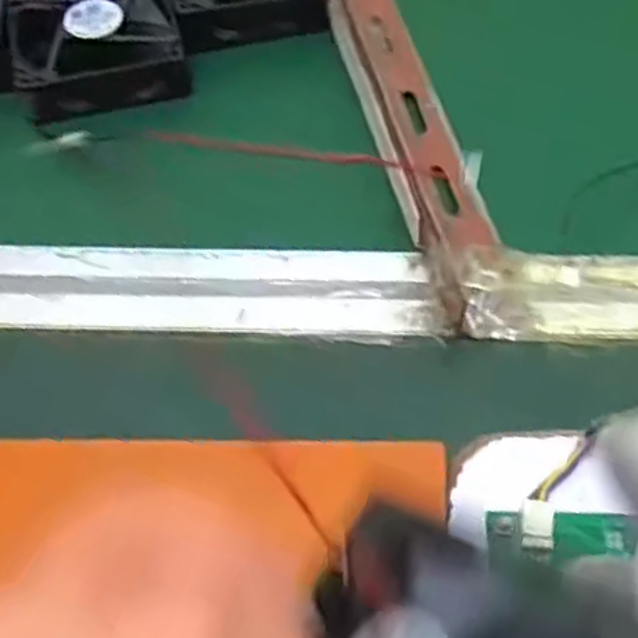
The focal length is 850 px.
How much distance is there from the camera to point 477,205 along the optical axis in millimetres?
391

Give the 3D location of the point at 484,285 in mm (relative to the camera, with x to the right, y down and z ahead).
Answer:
(72, -15, 363)

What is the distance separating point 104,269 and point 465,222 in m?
0.163

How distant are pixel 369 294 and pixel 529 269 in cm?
7.2

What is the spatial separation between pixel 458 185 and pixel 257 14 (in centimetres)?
14.4

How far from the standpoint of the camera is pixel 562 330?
0.356 m

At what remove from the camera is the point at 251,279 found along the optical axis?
0.380 m

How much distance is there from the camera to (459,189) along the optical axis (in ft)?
1.306

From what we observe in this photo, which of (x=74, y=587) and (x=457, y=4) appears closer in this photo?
(x=74, y=587)

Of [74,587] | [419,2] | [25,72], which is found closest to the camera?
[74,587]

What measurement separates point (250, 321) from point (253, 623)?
0.711ft

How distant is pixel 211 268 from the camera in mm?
382

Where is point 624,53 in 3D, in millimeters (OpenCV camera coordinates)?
(198, -173, 537)

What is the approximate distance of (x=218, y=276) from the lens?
14.98 inches

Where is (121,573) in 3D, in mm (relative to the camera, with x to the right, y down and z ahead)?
(-38, 49, 169)

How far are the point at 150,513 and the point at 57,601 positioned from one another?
23 mm

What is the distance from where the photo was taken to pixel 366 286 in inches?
14.70

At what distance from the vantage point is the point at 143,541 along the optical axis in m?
0.173

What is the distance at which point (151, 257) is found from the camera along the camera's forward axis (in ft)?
1.277

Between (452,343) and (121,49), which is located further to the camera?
(121,49)

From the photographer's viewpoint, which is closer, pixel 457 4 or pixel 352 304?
pixel 352 304

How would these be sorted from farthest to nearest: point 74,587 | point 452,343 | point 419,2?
1. point 419,2
2. point 452,343
3. point 74,587

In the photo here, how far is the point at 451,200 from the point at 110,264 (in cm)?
15.8
